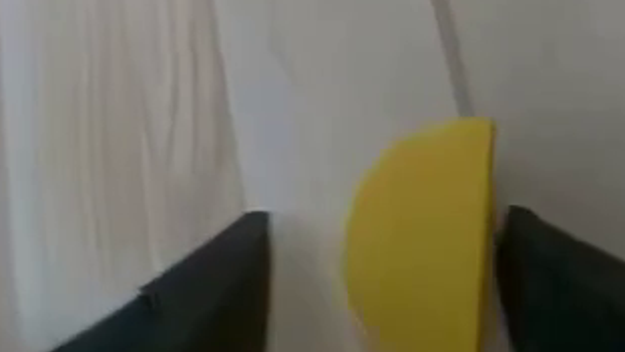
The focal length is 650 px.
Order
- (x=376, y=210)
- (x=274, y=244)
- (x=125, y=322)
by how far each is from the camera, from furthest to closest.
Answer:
(x=274, y=244) → (x=376, y=210) → (x=125, y=322)

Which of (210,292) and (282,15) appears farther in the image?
(282,15)

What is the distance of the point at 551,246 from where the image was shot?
0.292 ft

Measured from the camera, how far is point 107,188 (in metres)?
0.126

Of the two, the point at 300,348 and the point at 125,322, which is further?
the point at 300,348

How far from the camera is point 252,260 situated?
0.089 m

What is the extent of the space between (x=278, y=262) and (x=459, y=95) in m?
0.049

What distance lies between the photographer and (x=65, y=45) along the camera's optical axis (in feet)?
0.432

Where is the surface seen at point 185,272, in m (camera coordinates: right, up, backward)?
(-0.016, -0.012, -0.082)

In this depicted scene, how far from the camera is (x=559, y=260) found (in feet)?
0.278

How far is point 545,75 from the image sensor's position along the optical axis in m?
0.131

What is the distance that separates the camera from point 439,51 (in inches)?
5.18

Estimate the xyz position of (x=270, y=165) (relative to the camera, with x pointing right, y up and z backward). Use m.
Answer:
(-0.008, 0.002, -0.127)

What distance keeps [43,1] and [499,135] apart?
0.097 m

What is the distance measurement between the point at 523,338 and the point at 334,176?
0.047 meters

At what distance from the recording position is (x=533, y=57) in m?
0.131

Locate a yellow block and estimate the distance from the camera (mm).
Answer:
[423, 248], 94 mm

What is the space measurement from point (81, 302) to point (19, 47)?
53mm
